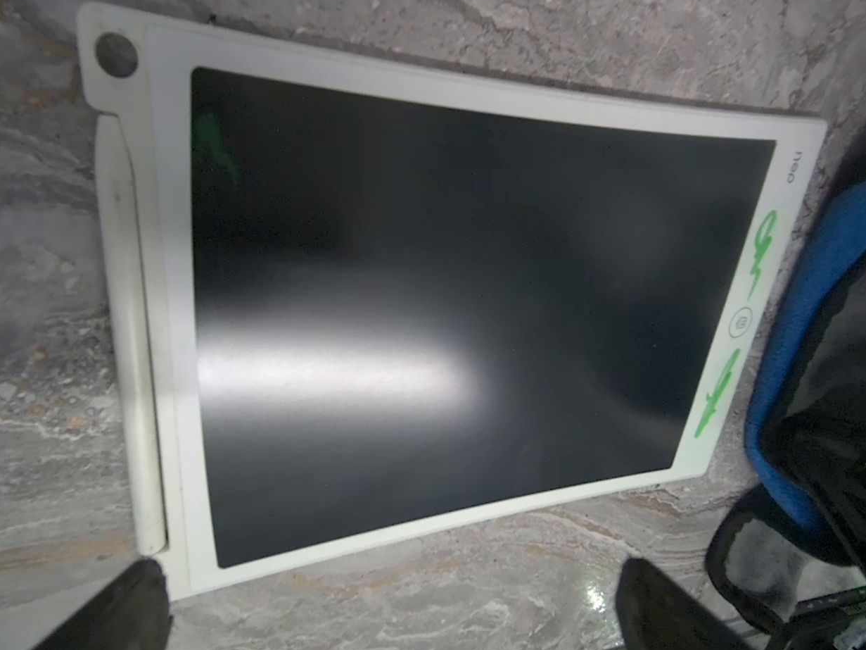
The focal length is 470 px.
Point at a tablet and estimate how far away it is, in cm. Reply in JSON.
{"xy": [438, 277], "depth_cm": 15.4}
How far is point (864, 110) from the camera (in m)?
0.194
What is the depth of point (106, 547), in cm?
14.7
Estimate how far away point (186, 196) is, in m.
0.121
